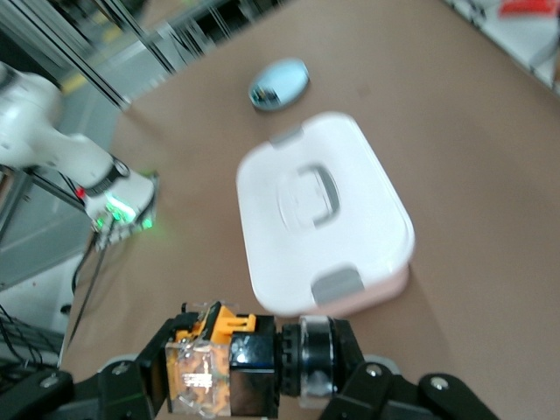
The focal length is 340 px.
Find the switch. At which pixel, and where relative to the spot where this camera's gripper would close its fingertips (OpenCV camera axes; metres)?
(244,368), offset (-0.003, -0.002, -0.041)

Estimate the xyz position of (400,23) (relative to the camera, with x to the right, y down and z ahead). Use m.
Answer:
(0.327, -0.521, 0.929)

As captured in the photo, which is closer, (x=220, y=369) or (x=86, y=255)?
(x=220, y=369)

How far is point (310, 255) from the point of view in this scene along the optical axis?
0.47 meters

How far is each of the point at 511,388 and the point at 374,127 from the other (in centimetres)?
54.2

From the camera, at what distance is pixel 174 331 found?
0.465 feet

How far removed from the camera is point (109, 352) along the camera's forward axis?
2.446 feet

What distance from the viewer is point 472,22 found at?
0.81 m

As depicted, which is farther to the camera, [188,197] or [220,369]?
[188,197]

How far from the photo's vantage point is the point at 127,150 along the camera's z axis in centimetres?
122.5

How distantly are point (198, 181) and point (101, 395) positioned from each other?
868mm

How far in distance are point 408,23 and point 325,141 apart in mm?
581

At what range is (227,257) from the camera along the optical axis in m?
0.74

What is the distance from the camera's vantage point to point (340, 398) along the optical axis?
0.09 m

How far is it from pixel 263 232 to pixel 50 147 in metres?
0.55

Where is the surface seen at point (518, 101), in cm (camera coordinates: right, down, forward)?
(45.3, -21.1, 64.2)

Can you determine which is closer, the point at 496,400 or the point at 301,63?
the point at 496,400

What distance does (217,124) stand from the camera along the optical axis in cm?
105.2
